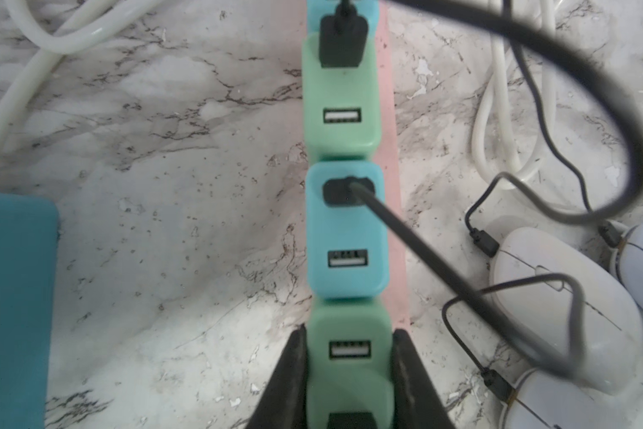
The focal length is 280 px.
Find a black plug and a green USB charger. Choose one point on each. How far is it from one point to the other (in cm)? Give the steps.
Black plug: at (344, 29), depth ≈ 7.6 cm
Green USB charger: at (342, 95), depth ≈ 8.4 cm
Offset across the image ≈ 1.5 cm
Depth offset = 8.4 - 7.6 = 0.8 cm
Distance = sqrt(offset across the image^2 + depth offset^2) = sqrt(1.5^2 + 0.8^2) = 1.7 cm
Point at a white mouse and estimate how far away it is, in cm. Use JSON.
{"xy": [533, 252], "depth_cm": 16.9}
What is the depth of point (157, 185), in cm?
14.4
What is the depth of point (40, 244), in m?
0.122
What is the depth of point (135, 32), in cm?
15.2
